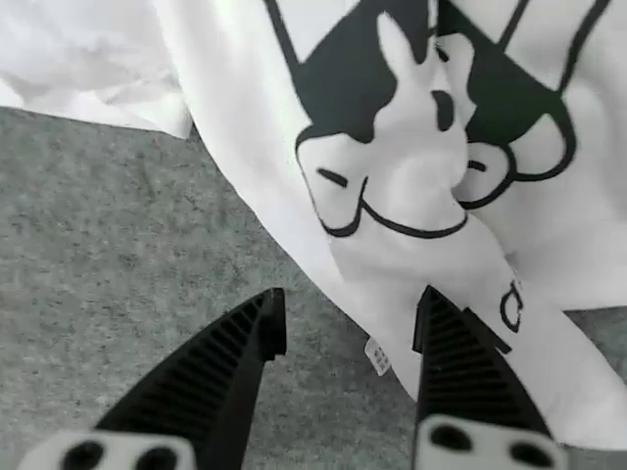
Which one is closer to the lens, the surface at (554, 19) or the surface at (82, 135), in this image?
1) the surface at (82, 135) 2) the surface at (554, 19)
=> 2) the surface at (554, 19)
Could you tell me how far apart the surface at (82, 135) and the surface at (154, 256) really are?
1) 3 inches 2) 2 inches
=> 2) 2 inches
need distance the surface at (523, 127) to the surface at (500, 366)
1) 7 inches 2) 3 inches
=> 2) 3 inches
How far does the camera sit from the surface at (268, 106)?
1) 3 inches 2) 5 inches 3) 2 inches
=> 2) 5 inches
